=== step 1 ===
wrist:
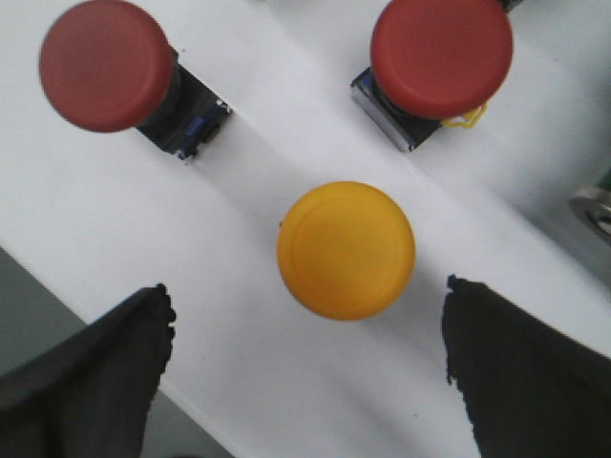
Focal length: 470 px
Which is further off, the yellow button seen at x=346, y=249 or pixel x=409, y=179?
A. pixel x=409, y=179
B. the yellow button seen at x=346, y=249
A. pixel x=409, y=179
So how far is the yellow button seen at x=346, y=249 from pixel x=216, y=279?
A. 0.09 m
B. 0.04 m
A. 0.09 m
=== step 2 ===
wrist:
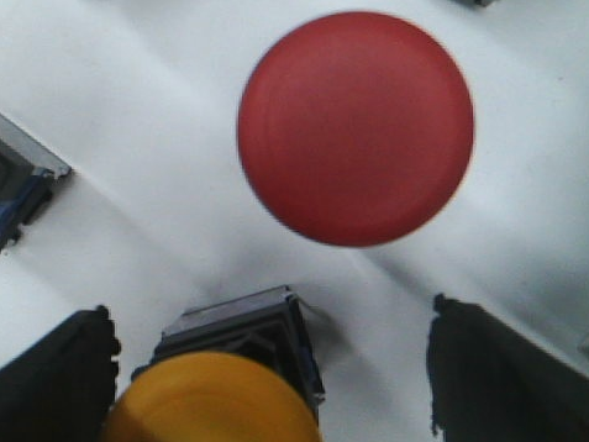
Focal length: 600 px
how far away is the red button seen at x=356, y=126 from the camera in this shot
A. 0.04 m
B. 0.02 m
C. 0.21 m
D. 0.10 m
D. 0.10 m
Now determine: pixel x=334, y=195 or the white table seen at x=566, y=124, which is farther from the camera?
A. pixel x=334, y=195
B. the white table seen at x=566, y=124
B. the white table seen at x=566, y=124
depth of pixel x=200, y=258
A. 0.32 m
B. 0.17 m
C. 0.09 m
B. 0.17 m
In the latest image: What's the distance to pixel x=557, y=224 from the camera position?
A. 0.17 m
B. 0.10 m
A. 0.17 m
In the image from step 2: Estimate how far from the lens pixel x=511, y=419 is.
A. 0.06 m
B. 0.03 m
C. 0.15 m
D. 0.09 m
D. 0.09 m
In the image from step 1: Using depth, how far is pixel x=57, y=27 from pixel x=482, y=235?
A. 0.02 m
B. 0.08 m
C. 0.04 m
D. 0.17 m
D. 0.17 m
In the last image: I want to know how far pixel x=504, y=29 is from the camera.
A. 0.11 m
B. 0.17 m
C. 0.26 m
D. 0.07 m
B. 0.17 m
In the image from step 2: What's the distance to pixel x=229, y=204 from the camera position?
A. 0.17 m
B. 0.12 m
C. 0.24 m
A. 0.17 m
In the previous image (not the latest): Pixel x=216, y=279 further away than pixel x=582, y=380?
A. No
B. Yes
B. Yes
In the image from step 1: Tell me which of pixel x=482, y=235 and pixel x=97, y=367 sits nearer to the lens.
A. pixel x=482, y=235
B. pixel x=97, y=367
B. pixel x=97, y=367
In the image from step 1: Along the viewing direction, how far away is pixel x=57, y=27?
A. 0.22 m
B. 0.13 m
B. 0.13 m
